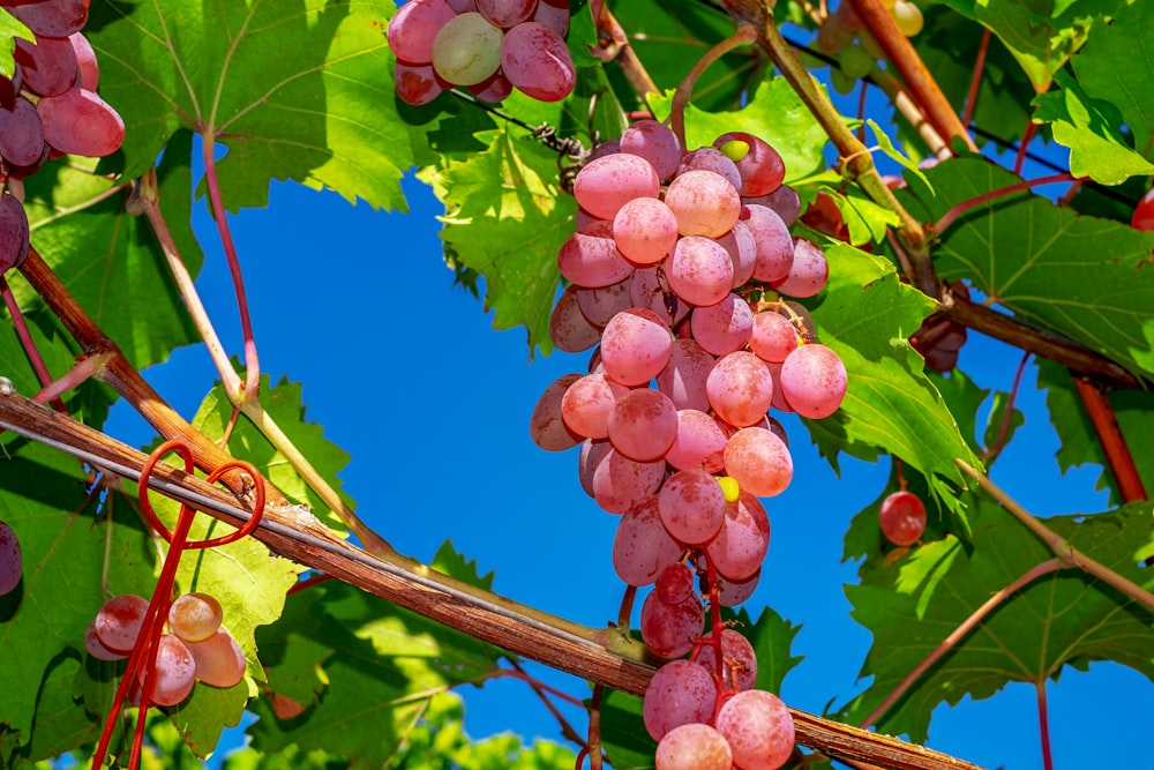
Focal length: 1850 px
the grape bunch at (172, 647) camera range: 55.7cm
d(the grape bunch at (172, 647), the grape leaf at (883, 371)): 23.9cm
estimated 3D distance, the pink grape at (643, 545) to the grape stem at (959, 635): 21.4cm
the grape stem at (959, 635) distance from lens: 67.1cm
